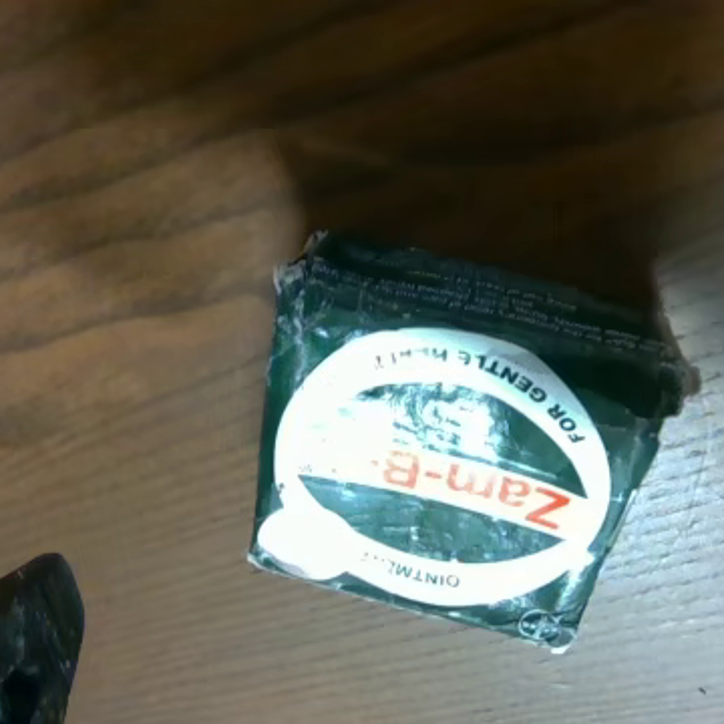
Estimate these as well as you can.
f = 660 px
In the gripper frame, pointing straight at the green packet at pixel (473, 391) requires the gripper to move up.
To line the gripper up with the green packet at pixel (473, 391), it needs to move 1.2 cm right.
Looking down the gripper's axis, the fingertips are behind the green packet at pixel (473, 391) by 1.7 cm.
